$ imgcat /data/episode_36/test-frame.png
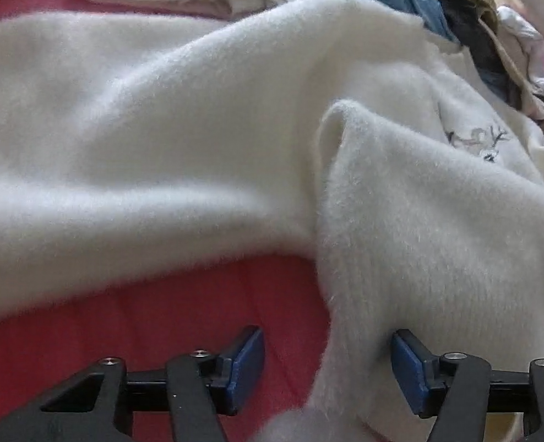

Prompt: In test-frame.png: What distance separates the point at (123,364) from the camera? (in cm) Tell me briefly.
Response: Looks like 9.6 centimetres.

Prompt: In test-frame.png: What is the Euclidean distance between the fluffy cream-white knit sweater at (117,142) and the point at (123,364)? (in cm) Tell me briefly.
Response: Best guess: 8.4 centimetres.

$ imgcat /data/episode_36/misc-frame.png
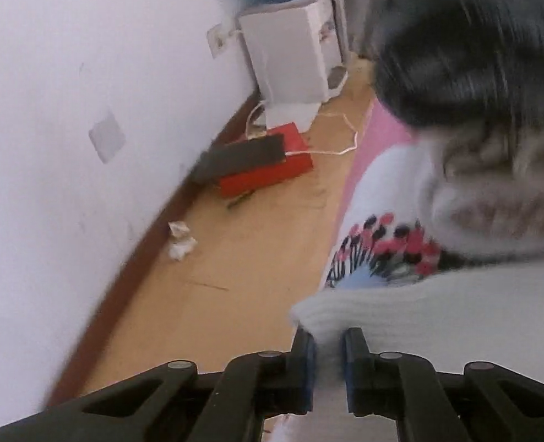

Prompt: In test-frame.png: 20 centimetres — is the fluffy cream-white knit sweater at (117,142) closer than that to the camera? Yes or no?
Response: Yes

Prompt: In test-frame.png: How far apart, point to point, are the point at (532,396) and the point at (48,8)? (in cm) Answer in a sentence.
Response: I'd say 26.7 centimetres.

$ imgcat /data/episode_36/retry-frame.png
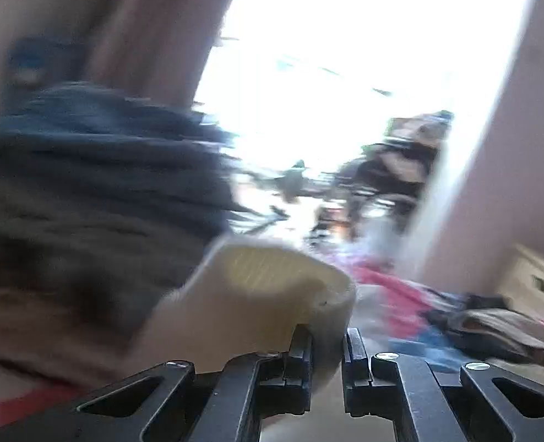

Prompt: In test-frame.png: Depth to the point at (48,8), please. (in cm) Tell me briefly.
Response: Estimated at 18.2 centimetres.

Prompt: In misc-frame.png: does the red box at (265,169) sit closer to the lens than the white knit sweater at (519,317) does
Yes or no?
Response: No

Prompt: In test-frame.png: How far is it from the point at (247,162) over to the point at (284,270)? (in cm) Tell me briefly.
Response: Around 5.0 centimetres.

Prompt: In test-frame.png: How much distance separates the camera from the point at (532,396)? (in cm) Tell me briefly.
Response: Maybe 7.1 centimetres.

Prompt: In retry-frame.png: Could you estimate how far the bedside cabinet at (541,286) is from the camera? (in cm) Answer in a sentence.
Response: It's roughly 144.1 centimetres from the lens.

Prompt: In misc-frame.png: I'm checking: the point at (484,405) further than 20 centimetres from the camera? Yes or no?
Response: No

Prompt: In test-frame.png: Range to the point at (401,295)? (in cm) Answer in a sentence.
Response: I'd estimate 13.3 centimetres.

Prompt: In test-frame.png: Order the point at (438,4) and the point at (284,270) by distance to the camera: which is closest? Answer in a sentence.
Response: The nearer one is the point at (284,270).

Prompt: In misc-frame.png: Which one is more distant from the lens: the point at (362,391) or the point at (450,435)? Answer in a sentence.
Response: The farther one is the point at (362,391).

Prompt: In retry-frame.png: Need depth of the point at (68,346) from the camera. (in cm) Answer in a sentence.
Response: That's 29.2 centimetres.

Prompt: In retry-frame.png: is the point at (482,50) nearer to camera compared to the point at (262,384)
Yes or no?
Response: No

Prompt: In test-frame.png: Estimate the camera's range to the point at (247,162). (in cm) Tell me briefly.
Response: Around 17.1 centimetres.

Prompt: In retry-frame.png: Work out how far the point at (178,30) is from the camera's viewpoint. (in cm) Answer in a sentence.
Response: I'd say 139.1 centimetres.

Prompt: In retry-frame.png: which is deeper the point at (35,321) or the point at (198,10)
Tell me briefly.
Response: Probably the point at (198,10).

